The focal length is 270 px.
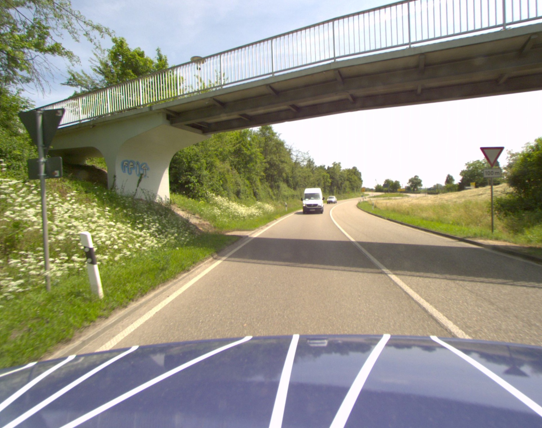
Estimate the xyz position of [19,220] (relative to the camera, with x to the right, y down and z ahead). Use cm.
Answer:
(-479, 11, 568)

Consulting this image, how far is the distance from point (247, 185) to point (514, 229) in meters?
22.4

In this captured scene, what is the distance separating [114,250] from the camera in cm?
742

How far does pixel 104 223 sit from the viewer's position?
24.7 feet

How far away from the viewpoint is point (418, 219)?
16823mm

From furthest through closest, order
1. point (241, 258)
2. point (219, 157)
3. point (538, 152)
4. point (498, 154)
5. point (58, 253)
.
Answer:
point (219, 157) → point (538, 152) → point (498, 154) → point (241, 258) → point (58, 253)

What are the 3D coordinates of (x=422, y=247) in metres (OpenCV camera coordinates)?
(5.09, 1.10, 8.57)

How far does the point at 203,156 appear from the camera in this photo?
17927 millimetres

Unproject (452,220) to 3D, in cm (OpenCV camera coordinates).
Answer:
(973, 35, 1350)

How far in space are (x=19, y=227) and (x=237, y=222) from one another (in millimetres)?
11995

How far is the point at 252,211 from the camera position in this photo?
67.3ft

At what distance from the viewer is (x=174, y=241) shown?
29.7 ft

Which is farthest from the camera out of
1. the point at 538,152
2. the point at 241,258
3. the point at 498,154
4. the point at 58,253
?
the point at 538,152

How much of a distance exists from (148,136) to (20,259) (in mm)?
7291

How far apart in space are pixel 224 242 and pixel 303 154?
196ft

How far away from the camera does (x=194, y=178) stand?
17.6m

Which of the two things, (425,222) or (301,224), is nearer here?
(425,222)

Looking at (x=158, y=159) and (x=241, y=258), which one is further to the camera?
(x=158, y=159)

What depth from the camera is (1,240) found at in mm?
5732

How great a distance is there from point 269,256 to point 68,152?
13.0 meters

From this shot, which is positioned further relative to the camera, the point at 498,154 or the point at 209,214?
the point at 209,214

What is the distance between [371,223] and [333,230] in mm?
4085

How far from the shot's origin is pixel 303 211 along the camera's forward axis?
32.2 metres
